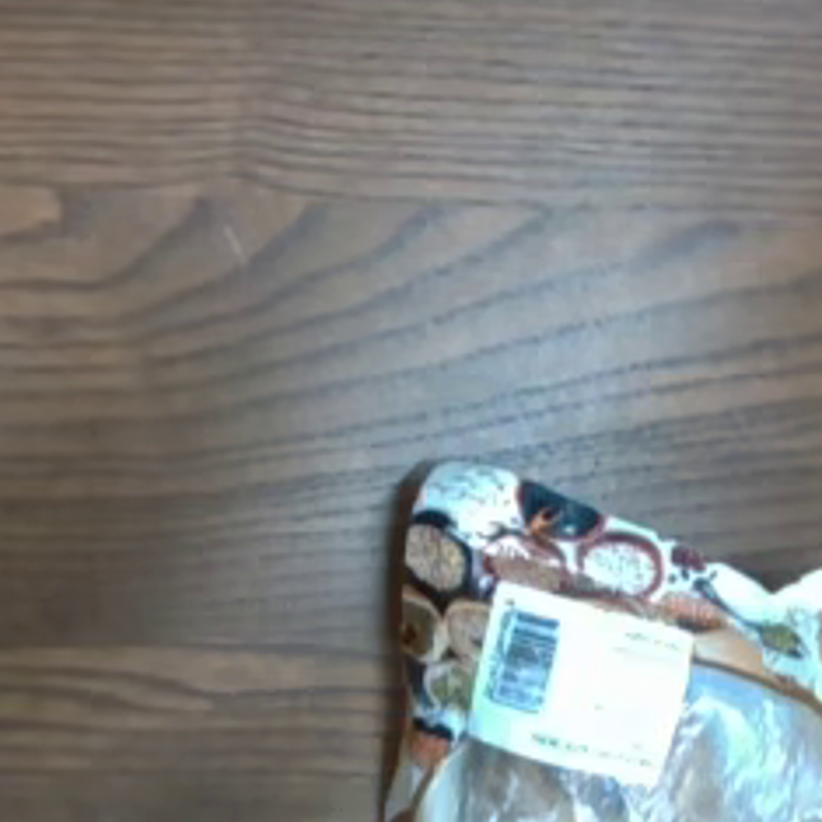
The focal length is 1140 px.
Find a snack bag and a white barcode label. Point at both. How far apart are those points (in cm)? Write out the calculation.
Snack bag: pixel (687, 732), depth ≈ 27.2 cm
White barcode label: pixel (585, 666), depth ≈ 27.1 cm
Gap in the image plane ≈ 2.9 cm
Depth gap = 27.2 − 27.1 = 0.1 cm
Total distance = √(gap in the image plane² + depth gap²) = √(2.9² + 0.1²) = 2.9 cm
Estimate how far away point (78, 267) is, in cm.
30.1
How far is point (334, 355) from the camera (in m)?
0.31
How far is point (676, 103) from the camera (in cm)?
31.5
